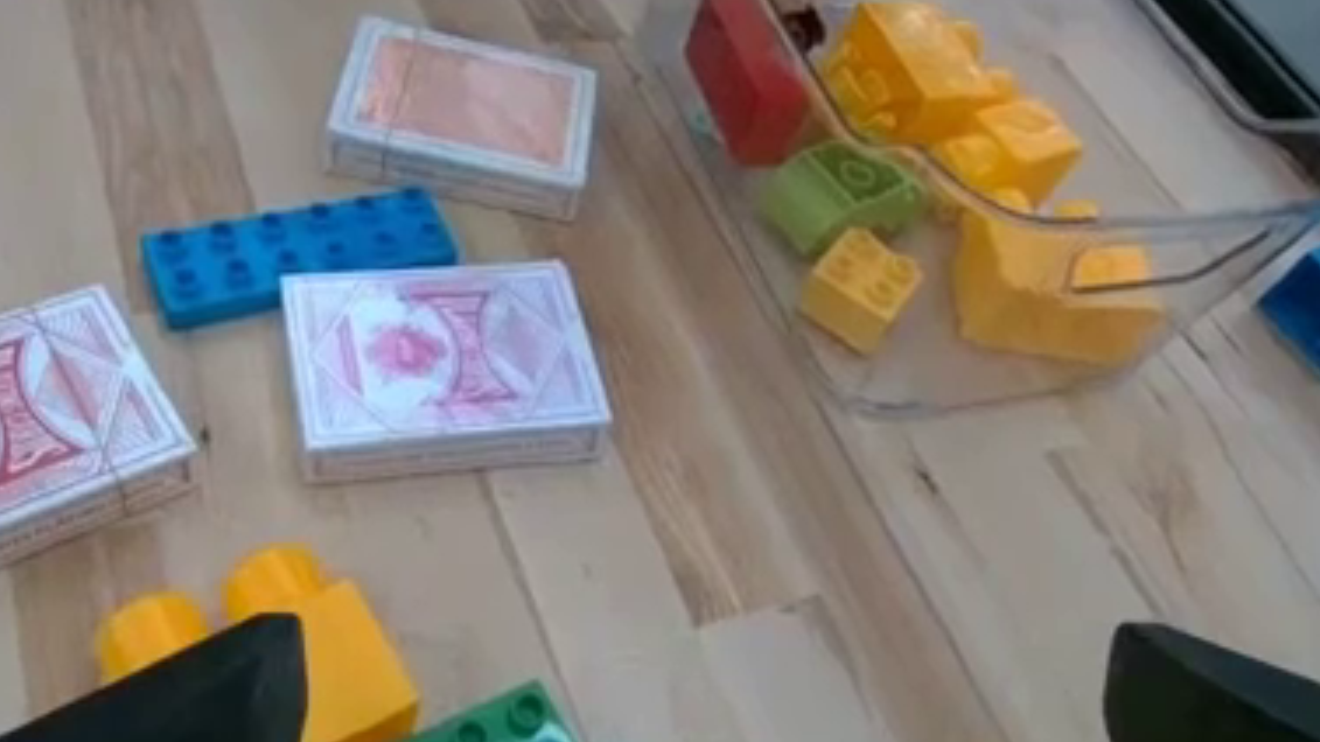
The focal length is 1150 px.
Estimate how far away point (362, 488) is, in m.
0.338
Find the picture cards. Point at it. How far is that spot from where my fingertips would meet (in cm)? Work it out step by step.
Where the fingertips would meet: at (718, 663), depth ≈ 10.9 cm
Picture cards: at (439, 372), depth ≈ 34.4 cm
Ahead = object depth − fingertip depth = 34.4 − 10.9 = 23.5 cm
Right of the fingertips ≈ -6.1 cm
Down from the fingertips ≈ -4.7 cm
Distance = √(ahead² + right² + down²) = √(23.5² + (-6.1)² + (-4.7)²) = 24.7 cm
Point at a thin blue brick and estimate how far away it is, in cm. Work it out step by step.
Position in the image: (320, 253)
Edge pixels: (149, 285), (447, 226)
Size in pixels = √((447 − 149)² + (285 − 226)²) = 304 px
Real size ≈ 9.7 cm
Distance = focal length × real size ÷ size in pixels = 1150 × 9.7 ÷ 304 = 36.7 cm
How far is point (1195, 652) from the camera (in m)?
0.097
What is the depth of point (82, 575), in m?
0.304
